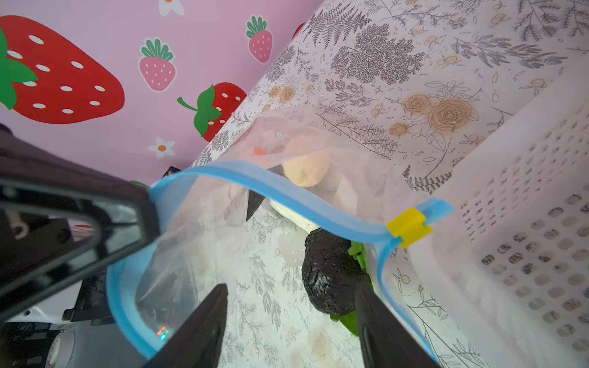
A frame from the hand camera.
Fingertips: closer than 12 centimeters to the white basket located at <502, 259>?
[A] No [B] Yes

A

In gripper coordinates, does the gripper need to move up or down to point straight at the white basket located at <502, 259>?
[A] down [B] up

A

